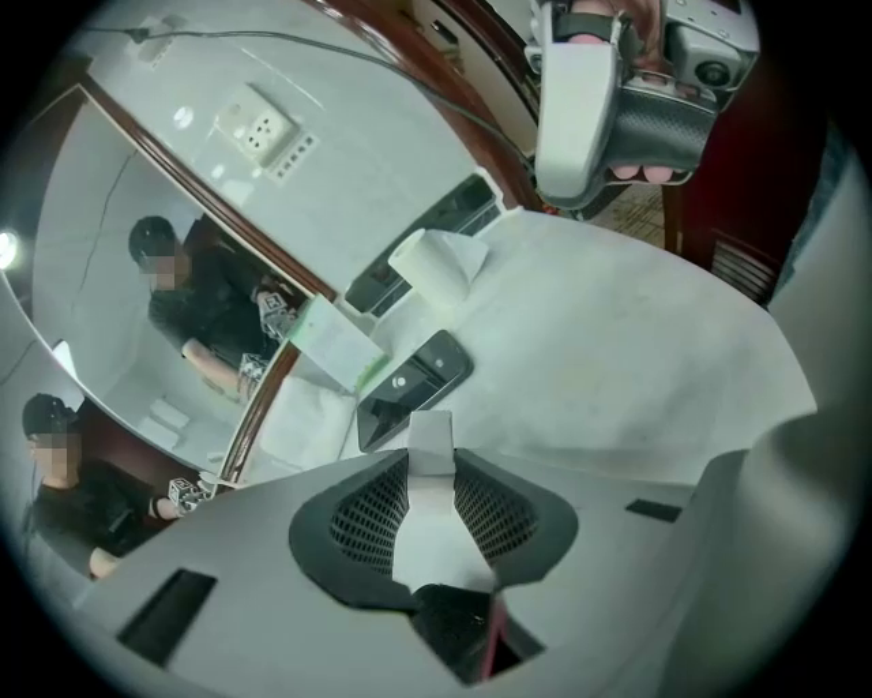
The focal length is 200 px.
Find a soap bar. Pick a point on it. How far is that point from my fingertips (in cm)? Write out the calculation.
Where the fingertips would meet: at (445, 439), depth: about 11.0 cm
Soap bar: at (431, 431), depth: about 11.5 cm
Forward = object depth - fingertip depth = 11.5 - 11.0 = 0.5 cm
Right of the fingertips: about -0.8 cm
Down from the fingertips: about -0.2 cm
Total distance = sqrt(forward^2 + right^2 + down^2) = sqrt(0.5^2 + (-0.8)^2 + (-0.2)^2) = 1.0 cm
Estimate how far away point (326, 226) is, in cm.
30.3
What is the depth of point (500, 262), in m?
0.27
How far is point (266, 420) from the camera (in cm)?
25.9
